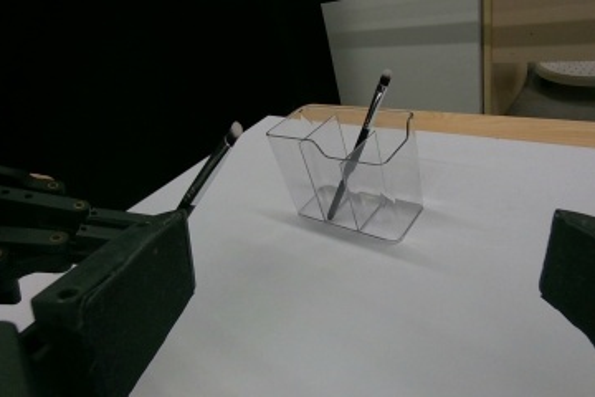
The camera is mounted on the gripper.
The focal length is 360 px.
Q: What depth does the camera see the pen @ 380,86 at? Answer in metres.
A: 0.308 metres
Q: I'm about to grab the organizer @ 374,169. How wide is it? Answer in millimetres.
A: 133 millimetres
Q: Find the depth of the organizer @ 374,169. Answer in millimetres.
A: 283 millimetres
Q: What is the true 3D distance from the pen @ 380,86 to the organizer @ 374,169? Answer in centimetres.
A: 7.8 centimetres
